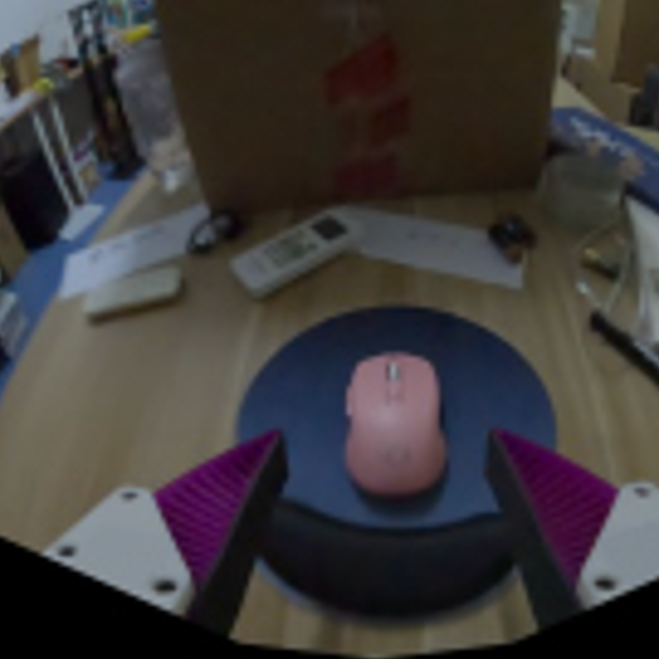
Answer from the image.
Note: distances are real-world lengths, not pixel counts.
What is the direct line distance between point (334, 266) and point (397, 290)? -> About 7.2 cm, straight-line.
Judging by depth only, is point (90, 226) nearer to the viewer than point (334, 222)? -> Nope.
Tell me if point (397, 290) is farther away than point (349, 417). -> Yep.
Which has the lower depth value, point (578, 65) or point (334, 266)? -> Should be point (334, 266).
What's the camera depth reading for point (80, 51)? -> Depth: 177.1 cm.
